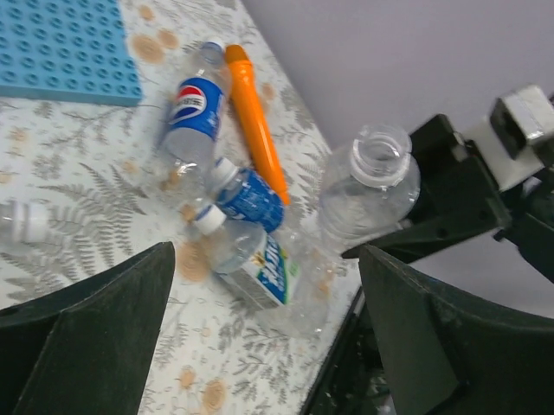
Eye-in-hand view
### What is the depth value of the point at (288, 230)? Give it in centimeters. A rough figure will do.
50 centimeters

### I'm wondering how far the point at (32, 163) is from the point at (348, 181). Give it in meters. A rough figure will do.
0.27 meters

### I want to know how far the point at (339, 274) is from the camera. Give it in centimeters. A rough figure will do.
56 centimeters

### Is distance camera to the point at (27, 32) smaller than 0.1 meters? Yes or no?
no

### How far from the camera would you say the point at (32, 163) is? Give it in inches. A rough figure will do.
12 inches

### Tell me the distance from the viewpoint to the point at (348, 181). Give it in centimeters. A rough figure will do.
20 centimeters

